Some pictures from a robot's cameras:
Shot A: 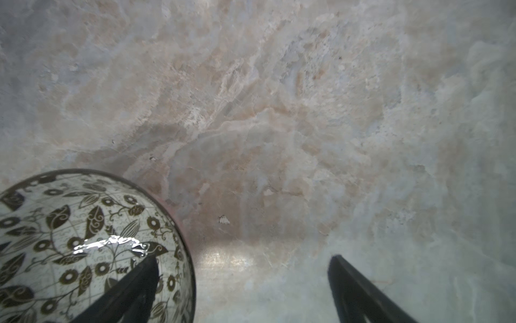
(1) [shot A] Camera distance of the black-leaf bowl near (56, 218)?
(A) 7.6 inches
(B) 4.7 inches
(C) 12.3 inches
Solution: (B) 4.7 inches
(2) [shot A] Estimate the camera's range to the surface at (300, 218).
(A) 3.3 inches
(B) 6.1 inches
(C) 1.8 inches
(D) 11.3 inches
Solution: (B) 6.1 inches
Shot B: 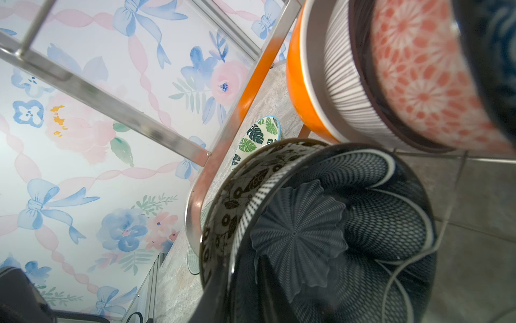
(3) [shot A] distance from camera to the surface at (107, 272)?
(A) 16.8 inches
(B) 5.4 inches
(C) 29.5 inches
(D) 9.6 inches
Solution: (B) 5.4 inches
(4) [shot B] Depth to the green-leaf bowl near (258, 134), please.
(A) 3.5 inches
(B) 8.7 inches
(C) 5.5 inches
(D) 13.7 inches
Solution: (D) 13.7 inches
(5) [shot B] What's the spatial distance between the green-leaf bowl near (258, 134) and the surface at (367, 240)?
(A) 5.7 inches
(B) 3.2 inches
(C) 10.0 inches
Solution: (C) 10.0 inches
